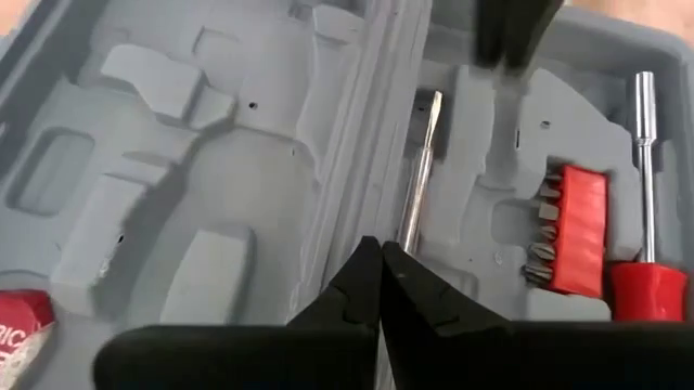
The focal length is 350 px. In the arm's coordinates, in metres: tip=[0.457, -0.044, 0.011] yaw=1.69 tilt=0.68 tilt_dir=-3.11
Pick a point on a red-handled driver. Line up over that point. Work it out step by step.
Red-handled driver: at (645, 206)
Where the gripper would land: (373, 268)
Offset right in the image ≈ 0.114 m
Offset up in the image ≈ 0.026 m
Image right, in the arm's axes = (cos(yaw), sin(yaw)) = (cos(1.69), sin(1.69)) = (-0.119, 0.993)
Image up, in the arm's axes = (-sin(yaw), cos(yaw)) = (-0.993, -0.119)
Move = offset right * image right + offset up * image up = 0.114 * (-0.119, 0.993) + 0.026 * (-0.993, -0.119) = (-0.039, 0.110) m
Target = tip + move = (0.457, -0.044) + (-0.039, 0.110) = (0.418, 0.066) m
Length of the move = sqrt((-0.039)^2 + 0.110^2) = 0.117 m
Lined up before moving (within 0.02 m)? 0.117 >= 0.02, so no
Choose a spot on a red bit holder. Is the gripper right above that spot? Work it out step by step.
Red bit holder: at (580, 241)
Where the gripper would land: (373, 268)
Offset right in the image ≈ 0.082 m
Offset up in the image ≈ 0.011 m
Image right, in the arm's axes = (cos(yaw), sin(yaw)) = (cos(1.69), sin(1.69)) = (-0.119, 0.993)
Image up, in the arm's axes = (-sin(yaw), cos(yaw)) = (-0.993, -0.119)
Move = offset right * image right + offset up * image up = 0.082 * (-0.119, 0.993) + 0.011 * (-0.993, -0.119) = (-0.021, 0.080) m
Target = tip + move = (0.457, -0.044) + (-0.021, 0.080) = (0.436, 0.036) m
Length of the move = sqrt((-0.021)^2 + 0.080^2) = 0.083 m
Lined up (within 0.02 m)? 0.083 >= 0.02, so no
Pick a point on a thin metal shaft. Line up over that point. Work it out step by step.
Thin metal shaft: at (418, 167)
Where the gripper would land: (373, 268)
Offset right in the image ≈ 0.017 m
Offset up in the image ≈ 0.037 m
Image right, in the arm's axes = (cos(yaw), sin(yaw)) = (cos(1.69), sin(1.69)) = (-0.119, 0.993)
Image up, in the arm's axes = (-sin(yaw), cos(yaw)) = (-0.993, -0.119)
Move = offset right * image right + offset up * image up = 0.017 * (-0.119, 0.993) + 0.037 * (-0.993, -0.119) = (-0.039, 0.012) m
Target = tip + move = (0.457, -0.044) + (-0.039, 0.012) = (0.418, -0.032) m
Length of the move = sqrt((-0.039)^2 + 0.012^2) = 0.041 m
Lined up before moving (within 0.02 m)? 0.041 >= 0.02, so no
